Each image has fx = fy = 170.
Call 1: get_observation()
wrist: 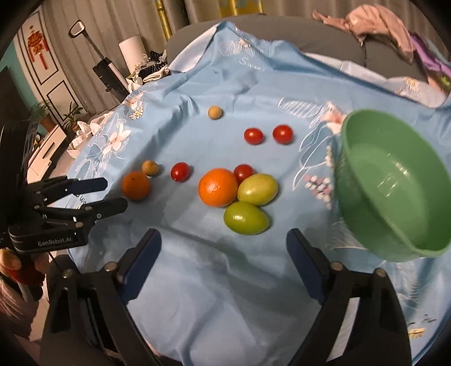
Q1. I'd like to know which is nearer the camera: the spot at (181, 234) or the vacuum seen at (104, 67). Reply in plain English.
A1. It's the spot at (181, 234).

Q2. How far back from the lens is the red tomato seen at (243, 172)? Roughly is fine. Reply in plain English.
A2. 21 cm from the camera.

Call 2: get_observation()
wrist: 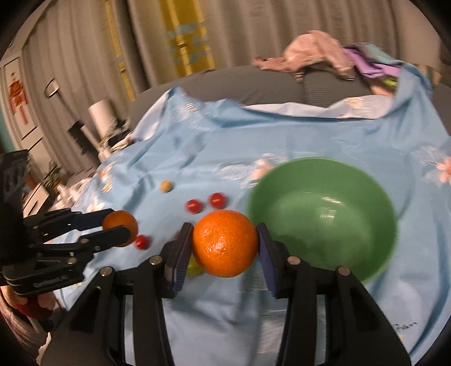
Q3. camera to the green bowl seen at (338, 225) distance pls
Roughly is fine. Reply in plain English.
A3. Around 23 cm.

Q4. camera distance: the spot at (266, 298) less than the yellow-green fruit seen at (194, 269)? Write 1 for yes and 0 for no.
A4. 1

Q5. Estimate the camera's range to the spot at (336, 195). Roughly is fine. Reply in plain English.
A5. Estimated at 25 cm.

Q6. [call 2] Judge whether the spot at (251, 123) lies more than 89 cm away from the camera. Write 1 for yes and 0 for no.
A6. 0

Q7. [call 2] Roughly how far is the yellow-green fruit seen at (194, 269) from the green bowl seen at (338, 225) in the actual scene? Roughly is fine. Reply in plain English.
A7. That's roughly 23 cm.

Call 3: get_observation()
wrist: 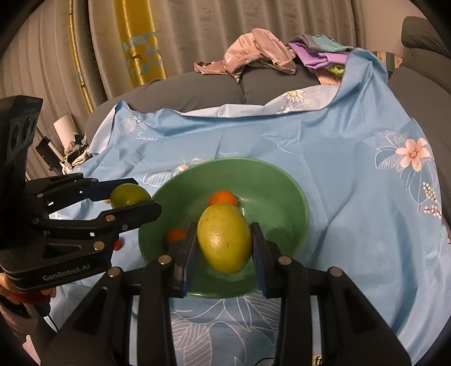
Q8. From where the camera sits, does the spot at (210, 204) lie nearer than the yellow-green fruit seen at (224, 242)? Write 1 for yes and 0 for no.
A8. 0

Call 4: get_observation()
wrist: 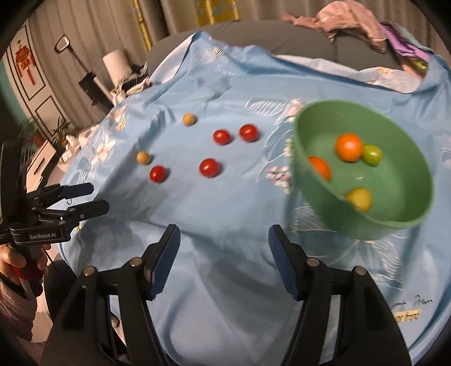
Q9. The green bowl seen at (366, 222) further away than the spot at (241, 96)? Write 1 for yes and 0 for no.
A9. 0

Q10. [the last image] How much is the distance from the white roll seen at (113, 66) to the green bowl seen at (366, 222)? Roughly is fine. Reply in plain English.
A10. They're about 143 cm apart.

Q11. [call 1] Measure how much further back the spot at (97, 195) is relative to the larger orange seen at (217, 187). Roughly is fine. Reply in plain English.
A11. My estimate is 7 cm.

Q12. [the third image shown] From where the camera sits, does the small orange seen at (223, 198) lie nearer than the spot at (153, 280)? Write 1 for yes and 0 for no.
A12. 0

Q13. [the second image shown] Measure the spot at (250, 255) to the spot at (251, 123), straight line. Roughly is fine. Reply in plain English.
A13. ~53 cm

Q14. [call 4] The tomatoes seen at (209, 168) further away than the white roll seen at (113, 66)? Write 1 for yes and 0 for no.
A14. 0

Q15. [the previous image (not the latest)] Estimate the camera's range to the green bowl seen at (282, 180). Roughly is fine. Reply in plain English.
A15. About 23 cm.

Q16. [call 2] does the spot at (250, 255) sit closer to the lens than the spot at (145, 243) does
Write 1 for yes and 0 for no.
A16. 1

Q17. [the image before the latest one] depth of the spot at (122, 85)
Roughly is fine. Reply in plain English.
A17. Roughly 85 cm from the viewpoint.

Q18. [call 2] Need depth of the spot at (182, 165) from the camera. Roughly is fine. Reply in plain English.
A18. Roughly 40 cm from the viewpoint.

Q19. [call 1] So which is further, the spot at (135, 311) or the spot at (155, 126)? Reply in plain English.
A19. Farther: the spot at (155, 126)

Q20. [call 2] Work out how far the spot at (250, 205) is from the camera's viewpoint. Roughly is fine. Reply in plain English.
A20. That's 21 cm.

